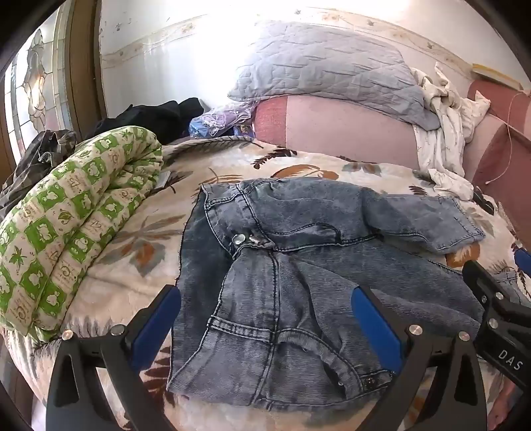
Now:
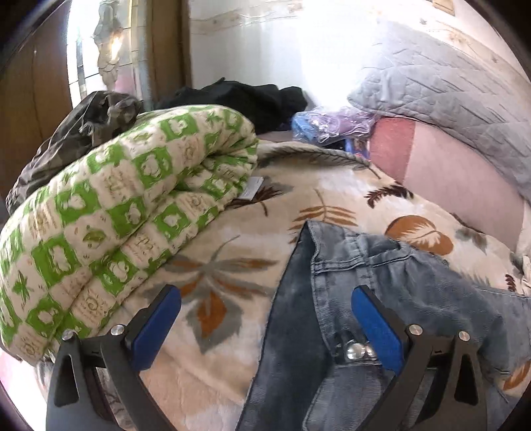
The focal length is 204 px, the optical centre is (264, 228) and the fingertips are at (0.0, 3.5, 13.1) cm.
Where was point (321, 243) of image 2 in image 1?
[210, 192]
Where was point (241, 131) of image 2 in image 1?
[147, 140]
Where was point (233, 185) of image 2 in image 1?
[148, 179]
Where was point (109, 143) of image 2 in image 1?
[64, 161]
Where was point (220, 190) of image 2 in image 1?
[139, 183]
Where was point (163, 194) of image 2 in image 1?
[102, 189]
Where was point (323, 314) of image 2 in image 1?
[216, 229]
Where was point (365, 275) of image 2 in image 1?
[241, 199]
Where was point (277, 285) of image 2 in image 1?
[185, 225]
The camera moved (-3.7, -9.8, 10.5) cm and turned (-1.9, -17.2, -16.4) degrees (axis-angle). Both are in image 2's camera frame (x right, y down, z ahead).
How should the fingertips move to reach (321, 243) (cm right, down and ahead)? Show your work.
Match in image 1: (210, 192)
Lens distortion: small
Corrected for the turn = (210, 192) rotated by (1.9, 17.2, 16.4) degrees = (284, 181)
Parallax in y = 181 - 243 = -62 px
Pixels from centre = 181 - 228 = -47 px
Depth = (focal length × move down - pixels from centre × move ahead) / parallax = (204 × (-9.8) - (-47) × 10.5) / (-62) = (-1999.2 - (-493.5)) / (-62) = -1505.7 / (-62) = 24.3 cm
Right of the camera ≈ 7.1 cm
Down from the camera ≈ 1.9 cm
Offset = (right, down, depth) - fingertips = (7.1, 1.9, 24.3) - (0.0, 3.5, 13.1) = (7.1, -1.6, 11.2) cm
Between the fingers? no
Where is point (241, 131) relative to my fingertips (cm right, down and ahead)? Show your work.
Match in image 1: (147, 140)
Lens distortion: too large to triangulate
Depth ≈ 28.0 cm
Right of the camera ≈ -3.5 cm
Down from the camera ≈ -14.6 cm
Offset = (right, down, depth) - fingertips = (-3.5, -14.6, 28.0) - (0.0, 3.5, 13.1) = (-3.5, -18.1, 14.9) cm
Between the fingers? no
